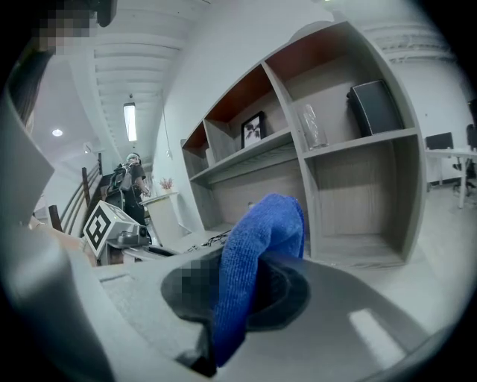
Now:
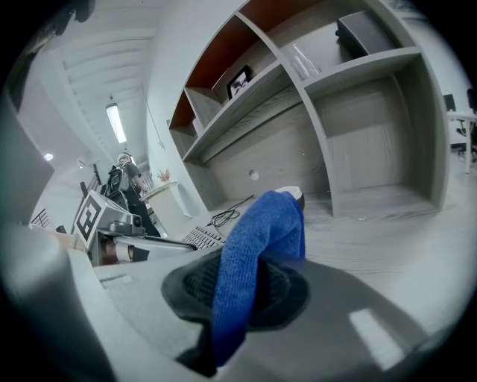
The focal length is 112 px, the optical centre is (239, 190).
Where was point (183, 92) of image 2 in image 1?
[202, 122]
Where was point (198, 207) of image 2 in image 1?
[196, 223]
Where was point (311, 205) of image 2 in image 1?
hidden
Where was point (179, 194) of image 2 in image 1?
[178, 204]
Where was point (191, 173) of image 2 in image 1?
[195, 192]
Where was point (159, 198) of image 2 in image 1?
[158, 205]
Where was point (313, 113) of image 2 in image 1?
[306, 180]
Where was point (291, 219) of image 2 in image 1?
on the gripper
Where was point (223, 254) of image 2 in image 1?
on the gripper
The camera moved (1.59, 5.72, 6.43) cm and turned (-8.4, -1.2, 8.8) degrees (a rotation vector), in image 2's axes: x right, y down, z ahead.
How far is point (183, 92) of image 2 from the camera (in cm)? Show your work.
Same point in image 1: (202, 122)
Lens distortion: too large to triangulate
Estimated depth ≈ 33.7 cm
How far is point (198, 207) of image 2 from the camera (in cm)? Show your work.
Same point in image 1: (196, 223)
Lens distortion: small
With the camera's turn undone = (196, 223) rotated by (8.4, 1.2, -8.8) degrees = (204, 211)
Parallax in x = 204 − 198 = 6 px, too small to triangulate
Estimated depth ≈ 140.1 cm
